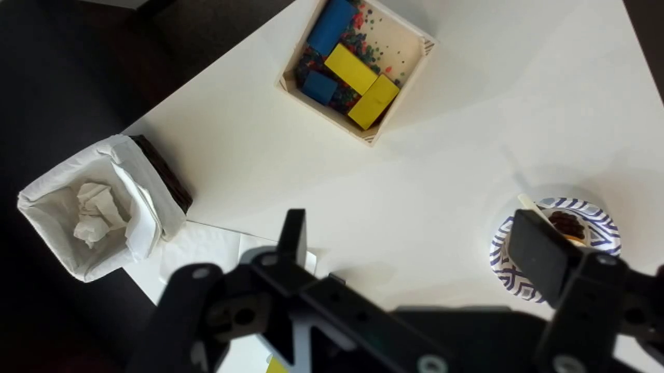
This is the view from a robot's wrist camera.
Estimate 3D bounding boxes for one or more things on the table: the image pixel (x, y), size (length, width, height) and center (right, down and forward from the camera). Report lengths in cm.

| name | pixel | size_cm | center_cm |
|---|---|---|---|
| white paper sheet | [143, 231] | [11.2, 7.2, 10.5] | [-23.4, 2.3, 51.0] |

